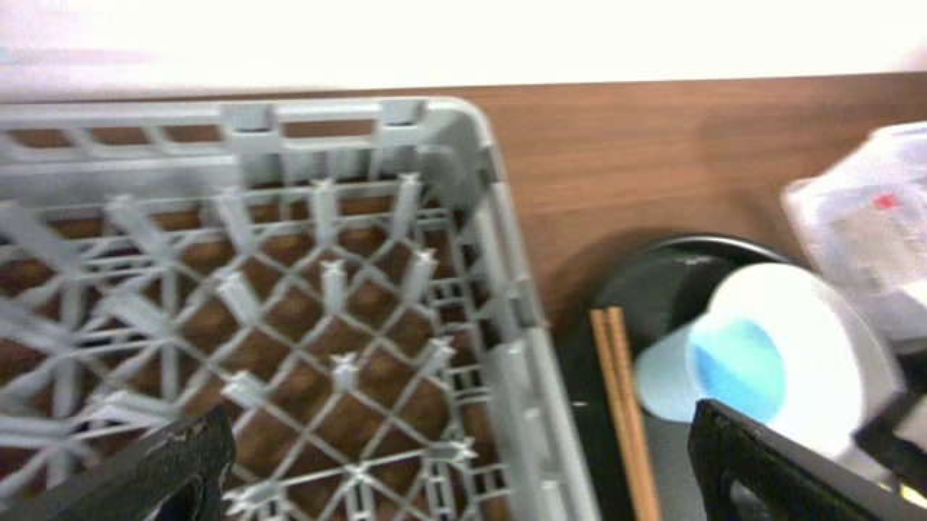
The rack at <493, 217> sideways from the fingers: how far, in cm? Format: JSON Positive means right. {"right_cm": 2}
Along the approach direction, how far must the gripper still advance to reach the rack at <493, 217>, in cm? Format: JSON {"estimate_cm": 21}
